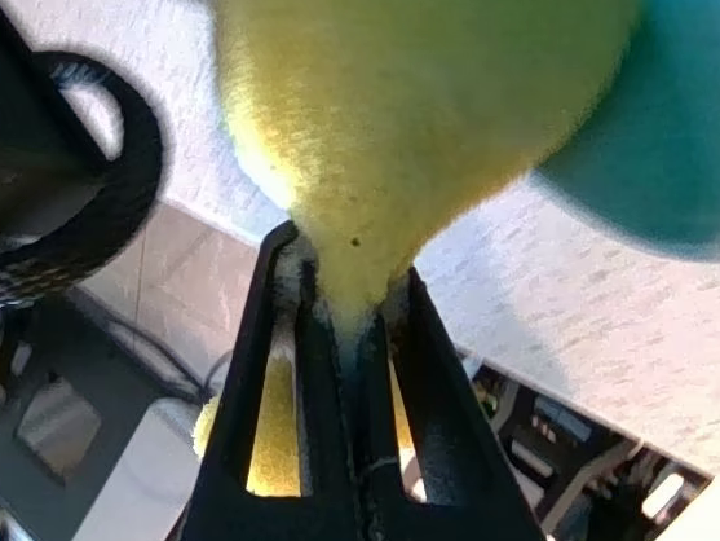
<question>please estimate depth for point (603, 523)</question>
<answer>approximately 112.1 cm</answer>
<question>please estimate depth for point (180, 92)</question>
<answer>approximately 38.3 cm</answer>
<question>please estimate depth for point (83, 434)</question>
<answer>approximately 50.3 cm</answer>
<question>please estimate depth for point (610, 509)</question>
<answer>approximately 112.0 cm</answer>
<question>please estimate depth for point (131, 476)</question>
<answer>approximately 48.4 cm</answer>
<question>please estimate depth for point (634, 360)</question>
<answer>approximately 31.6 cm</answer>
